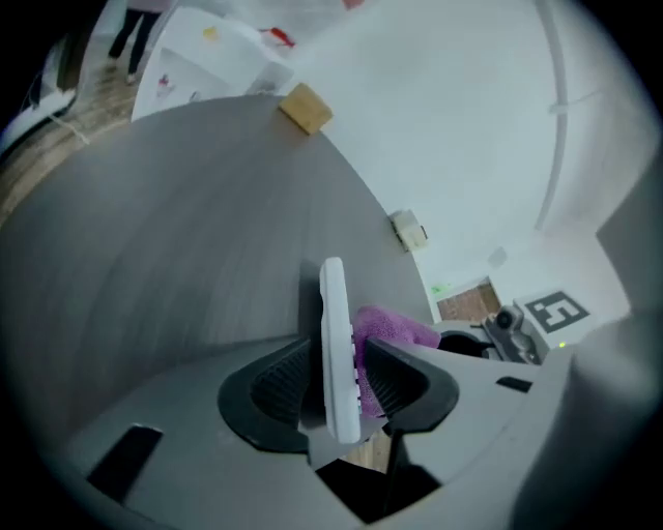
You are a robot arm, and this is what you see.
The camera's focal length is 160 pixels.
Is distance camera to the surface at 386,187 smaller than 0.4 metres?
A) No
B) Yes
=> A) No
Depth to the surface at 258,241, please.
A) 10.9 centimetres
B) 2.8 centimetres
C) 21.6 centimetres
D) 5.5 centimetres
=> A) 10.9 centimetres
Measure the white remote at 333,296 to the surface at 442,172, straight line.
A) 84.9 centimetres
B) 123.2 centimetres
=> A) 84.9 centimetres
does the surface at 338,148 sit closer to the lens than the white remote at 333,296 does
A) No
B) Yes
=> A) No
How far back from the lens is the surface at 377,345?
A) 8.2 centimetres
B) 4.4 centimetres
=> A) 8.2 centimetres
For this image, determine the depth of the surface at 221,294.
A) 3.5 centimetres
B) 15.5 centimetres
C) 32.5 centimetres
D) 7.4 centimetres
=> D) 7.4 centimetres
